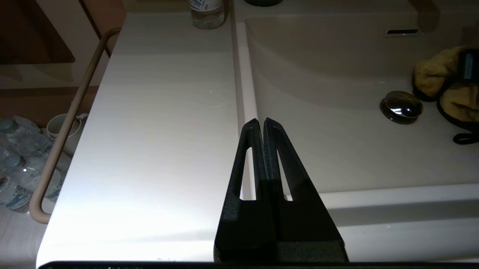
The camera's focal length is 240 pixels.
Operator: How much jaw opening does the plug require? Give it in metres. Digits only.
Robot: 0.069
Operator: How much distance separates the camera from the counter? Give it in metres. Digits only.
Robot: 0.398
Operator: how far away is the plug from the camera in this shot
Give it in metres. Digits only.
Robot: 0.459
